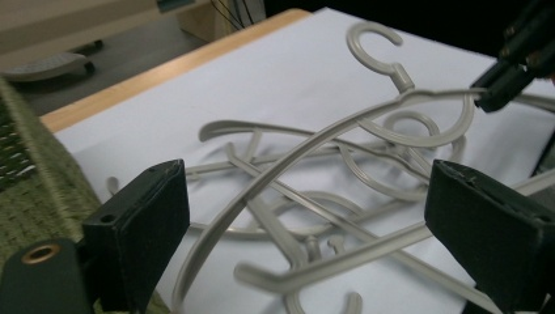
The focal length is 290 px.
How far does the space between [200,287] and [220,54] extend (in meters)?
0.47

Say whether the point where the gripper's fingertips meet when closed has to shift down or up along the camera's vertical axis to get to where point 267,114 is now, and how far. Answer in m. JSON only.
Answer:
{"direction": "up", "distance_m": 0.070}

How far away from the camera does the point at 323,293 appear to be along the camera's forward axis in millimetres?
244

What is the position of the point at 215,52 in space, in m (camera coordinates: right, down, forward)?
(-0.129, -0.214, 0.583)

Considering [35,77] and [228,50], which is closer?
[228,50]

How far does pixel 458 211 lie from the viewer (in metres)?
0.08

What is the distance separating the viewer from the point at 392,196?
0.30 metres

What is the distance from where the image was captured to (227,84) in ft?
1.55

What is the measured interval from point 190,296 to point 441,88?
45.2 centimetres

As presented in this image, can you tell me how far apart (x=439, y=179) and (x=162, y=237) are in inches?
3.29

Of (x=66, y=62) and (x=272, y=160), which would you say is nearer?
(x=272, y=160)

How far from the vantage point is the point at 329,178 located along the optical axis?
1.088ft

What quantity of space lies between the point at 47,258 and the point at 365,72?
498 mm

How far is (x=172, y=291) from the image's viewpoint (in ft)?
0.81

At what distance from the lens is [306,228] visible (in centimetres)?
27.9

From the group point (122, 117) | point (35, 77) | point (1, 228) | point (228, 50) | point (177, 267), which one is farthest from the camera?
point (35, 77)

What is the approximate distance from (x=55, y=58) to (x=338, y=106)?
184.8 centimetres

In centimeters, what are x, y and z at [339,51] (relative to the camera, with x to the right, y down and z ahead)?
(11.7, -20.0, 53.9)

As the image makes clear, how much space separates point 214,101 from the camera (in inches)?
17.36

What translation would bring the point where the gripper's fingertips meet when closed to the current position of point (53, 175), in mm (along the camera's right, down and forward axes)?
(-164, 6, 80)

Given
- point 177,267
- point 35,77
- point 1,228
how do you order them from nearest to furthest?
point 177,267, point 1,228, point 35,77

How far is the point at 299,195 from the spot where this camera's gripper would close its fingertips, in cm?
18.5

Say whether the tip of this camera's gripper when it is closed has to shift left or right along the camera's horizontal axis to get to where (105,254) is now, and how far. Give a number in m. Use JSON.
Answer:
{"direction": "left", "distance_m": 0.046}

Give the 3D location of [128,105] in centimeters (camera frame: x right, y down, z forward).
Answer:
(-23.3, -8.1, 44.2)

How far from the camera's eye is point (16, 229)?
11.37 inches

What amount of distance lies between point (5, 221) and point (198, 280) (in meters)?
0.22

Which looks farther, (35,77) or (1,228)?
(35,77)
